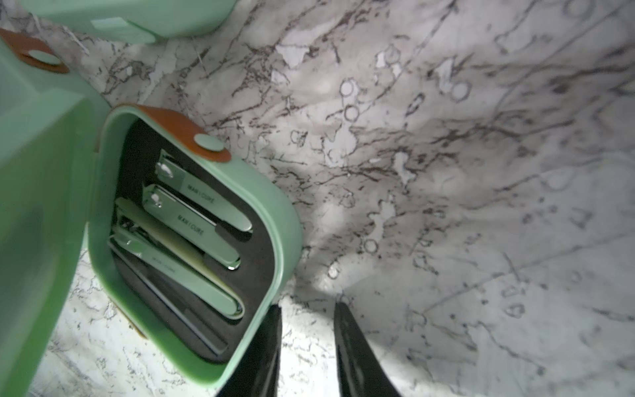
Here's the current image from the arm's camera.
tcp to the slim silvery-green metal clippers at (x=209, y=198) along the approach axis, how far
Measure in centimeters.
About 1.8 cm, forward only.
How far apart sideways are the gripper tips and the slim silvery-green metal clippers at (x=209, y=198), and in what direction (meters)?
About 0.042 m left.
